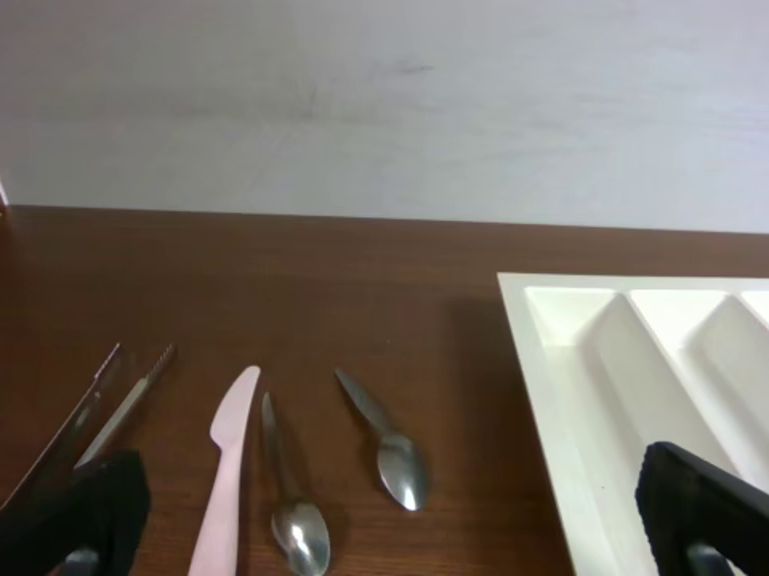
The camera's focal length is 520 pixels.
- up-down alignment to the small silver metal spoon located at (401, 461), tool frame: 14 cm down.
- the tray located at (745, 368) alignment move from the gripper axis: 24 cm right / 14 cm down.
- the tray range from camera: 36 cm.
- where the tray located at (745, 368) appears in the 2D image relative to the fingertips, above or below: Above.
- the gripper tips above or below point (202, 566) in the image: Above.
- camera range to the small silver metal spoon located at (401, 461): 29 cm.
